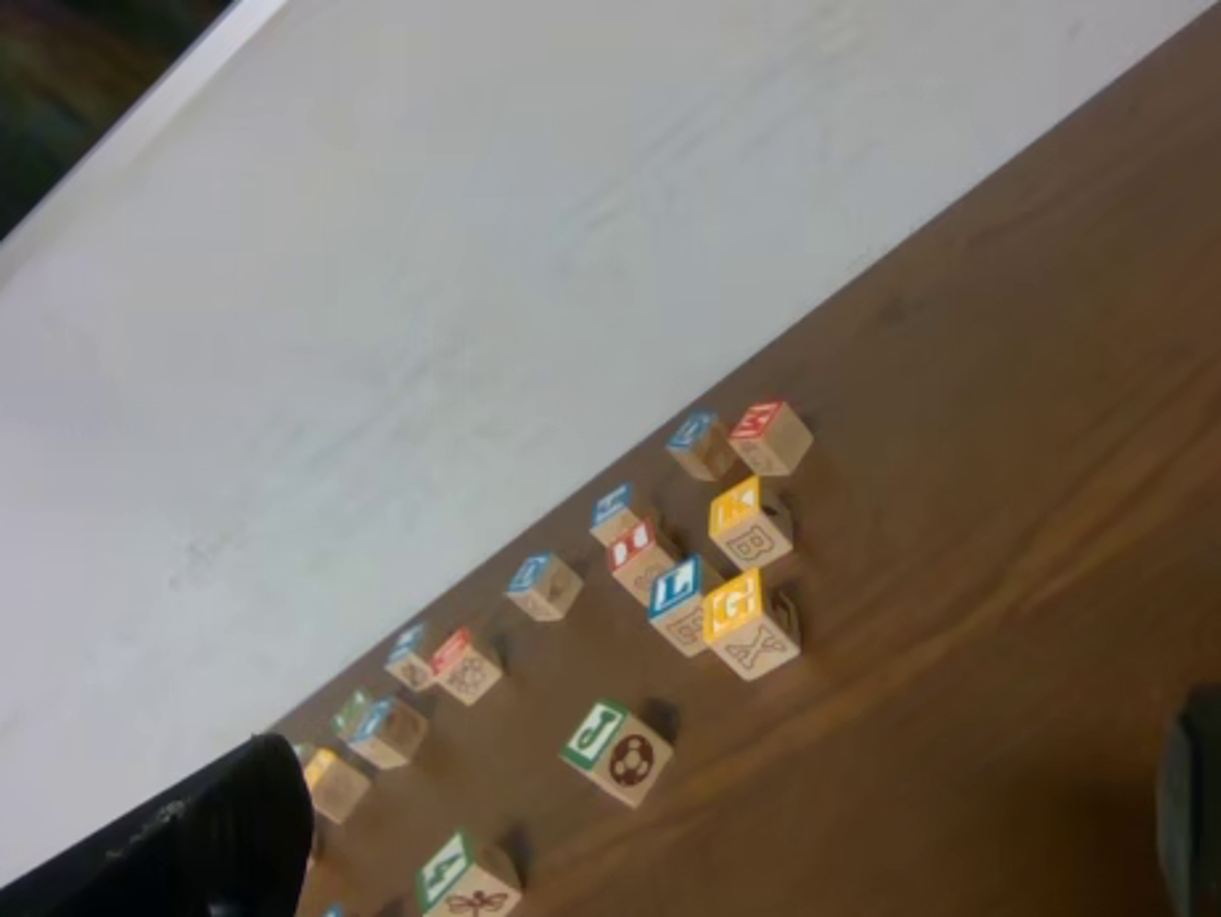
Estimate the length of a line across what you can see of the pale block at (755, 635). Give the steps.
Actual size ~ 4.1 cm
Edges: (725, 584), (775, 668)
Apparent size = sqrt((775 - 725)**2 + (668 - 584)**2) = 98 px
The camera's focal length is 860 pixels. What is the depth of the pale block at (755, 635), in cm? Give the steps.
Distance = focal length * actual size / apparent size = 860 * 4.1 / 98 = 36.0 cm
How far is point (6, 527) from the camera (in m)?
0.614
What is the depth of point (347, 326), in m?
0.574
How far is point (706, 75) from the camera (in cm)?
53.0
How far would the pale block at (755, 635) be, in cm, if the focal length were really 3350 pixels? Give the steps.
Distance = focal length * actual size / apparent size = 3350 * 4.1 / 98 = 140.2 cm
